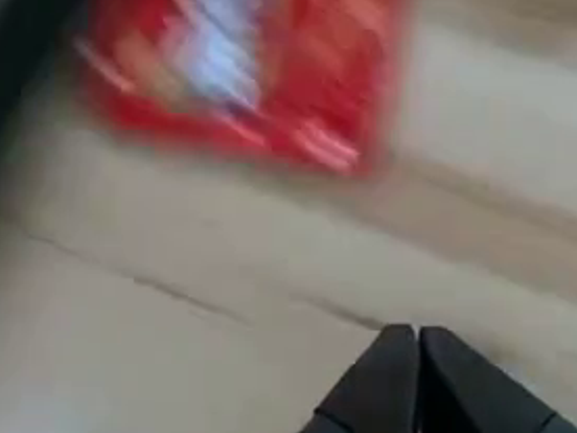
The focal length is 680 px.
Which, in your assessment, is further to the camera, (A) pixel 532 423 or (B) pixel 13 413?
(B) pixel 13 413

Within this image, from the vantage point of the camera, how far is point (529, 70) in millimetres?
161

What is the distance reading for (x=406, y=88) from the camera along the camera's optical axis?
0.533 feet

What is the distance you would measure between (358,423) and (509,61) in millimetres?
119

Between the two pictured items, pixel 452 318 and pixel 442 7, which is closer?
pixel 452 318

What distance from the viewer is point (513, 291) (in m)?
0.15

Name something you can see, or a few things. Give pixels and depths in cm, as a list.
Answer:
- red packet [247,13]: 16.7 cm

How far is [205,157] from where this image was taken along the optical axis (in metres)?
0.16

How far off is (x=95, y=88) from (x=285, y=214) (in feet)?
0.18

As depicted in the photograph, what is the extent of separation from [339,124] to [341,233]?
1.03 inches

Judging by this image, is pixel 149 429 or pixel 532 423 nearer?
pixel 532 423

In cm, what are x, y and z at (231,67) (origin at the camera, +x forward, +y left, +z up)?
(16.6, 1.3, 3.5)

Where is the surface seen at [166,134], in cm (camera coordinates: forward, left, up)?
(16.4, 2.8, 1.9)

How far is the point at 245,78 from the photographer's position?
0.17m

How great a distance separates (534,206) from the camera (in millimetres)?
151

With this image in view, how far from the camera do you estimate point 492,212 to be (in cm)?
15.2

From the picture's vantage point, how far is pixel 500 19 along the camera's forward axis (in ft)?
0.54
